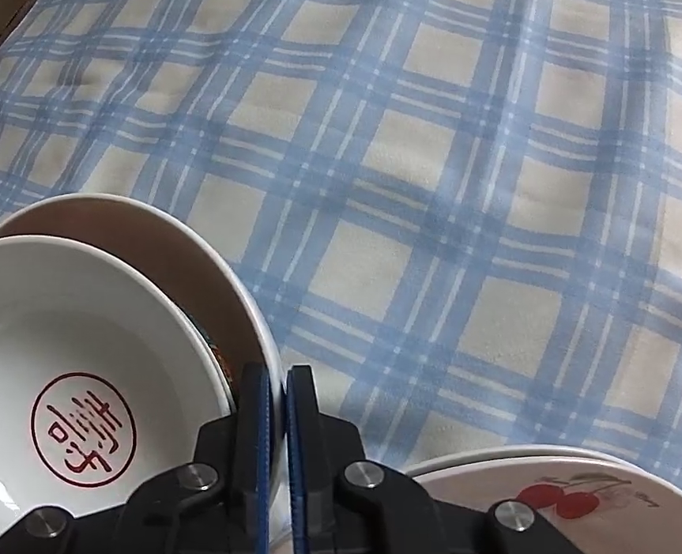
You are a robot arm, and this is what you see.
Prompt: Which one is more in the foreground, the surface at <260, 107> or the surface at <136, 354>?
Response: surface at <136, 354>

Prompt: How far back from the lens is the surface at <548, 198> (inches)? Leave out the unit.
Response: 6.5

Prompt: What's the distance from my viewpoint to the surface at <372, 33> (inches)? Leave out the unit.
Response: 7.6

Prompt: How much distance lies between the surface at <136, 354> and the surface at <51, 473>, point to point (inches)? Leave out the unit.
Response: 2.4

